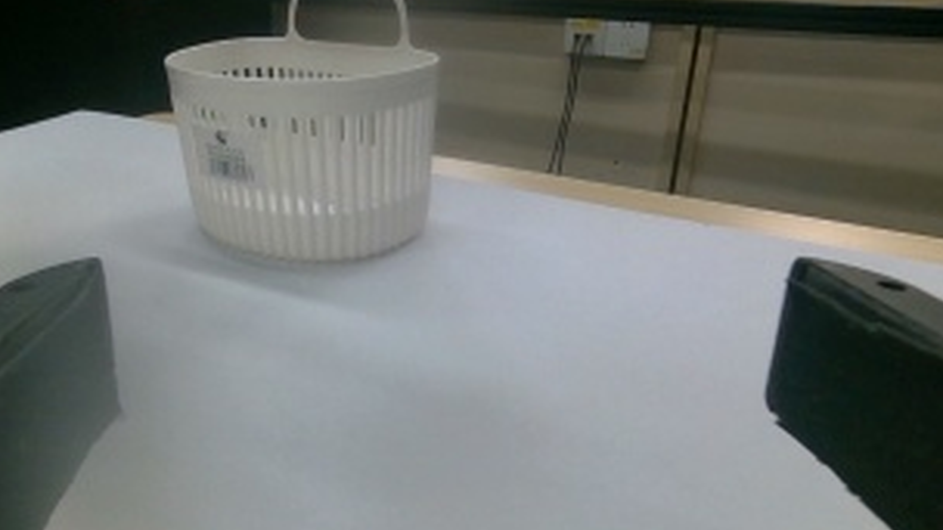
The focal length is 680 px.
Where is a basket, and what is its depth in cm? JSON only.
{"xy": [305, 153], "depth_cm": 33.3}
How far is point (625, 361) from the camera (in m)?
0.278
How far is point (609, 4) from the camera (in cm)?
104.7
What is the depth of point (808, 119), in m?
1.317
